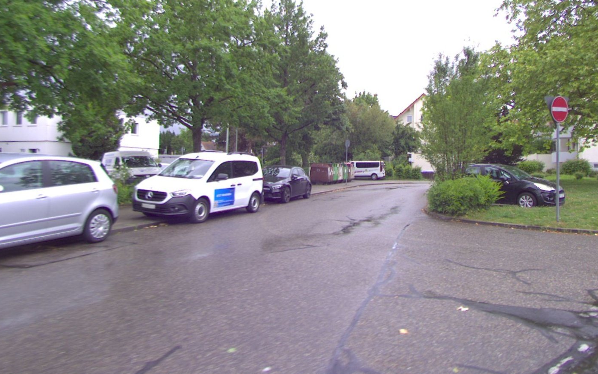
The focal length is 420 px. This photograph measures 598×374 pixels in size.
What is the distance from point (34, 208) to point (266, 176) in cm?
1049

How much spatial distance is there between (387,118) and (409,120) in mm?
20857

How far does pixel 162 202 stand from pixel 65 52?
4243mm

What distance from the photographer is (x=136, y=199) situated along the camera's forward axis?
423 inches

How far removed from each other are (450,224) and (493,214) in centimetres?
182

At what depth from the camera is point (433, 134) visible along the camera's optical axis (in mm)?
13593

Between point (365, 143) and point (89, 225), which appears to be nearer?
point (89, 225)

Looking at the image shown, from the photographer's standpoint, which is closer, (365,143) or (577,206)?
(577,206)

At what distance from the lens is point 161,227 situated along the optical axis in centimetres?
987

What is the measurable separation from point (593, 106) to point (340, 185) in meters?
14.6

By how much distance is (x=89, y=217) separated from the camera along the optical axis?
797 centimetres

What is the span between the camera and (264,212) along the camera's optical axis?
12.7 metres

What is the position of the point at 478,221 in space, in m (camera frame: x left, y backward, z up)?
(-4.64, -10.93, -0.84)

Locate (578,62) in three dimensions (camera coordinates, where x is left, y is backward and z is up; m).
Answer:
(-11.90, -17.45, 5.09)

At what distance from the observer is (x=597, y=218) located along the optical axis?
398 inches

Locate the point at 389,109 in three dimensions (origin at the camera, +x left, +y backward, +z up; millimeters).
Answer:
(-13036, -60346, 10767)

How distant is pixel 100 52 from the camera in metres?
11.0

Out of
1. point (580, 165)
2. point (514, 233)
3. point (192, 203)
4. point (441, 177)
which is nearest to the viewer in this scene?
point (514, 233)

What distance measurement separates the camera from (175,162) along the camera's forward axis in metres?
12.2

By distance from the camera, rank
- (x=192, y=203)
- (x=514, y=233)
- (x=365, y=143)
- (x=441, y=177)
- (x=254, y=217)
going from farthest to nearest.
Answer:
(x=365, y=143) > (x=441, y=177) > (x=254, y=217) > (x=192, y=203) > (x=514, y=233)

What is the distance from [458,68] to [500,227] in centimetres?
562

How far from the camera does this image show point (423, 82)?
13.4 m

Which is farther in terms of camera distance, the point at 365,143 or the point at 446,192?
the point at 365,143
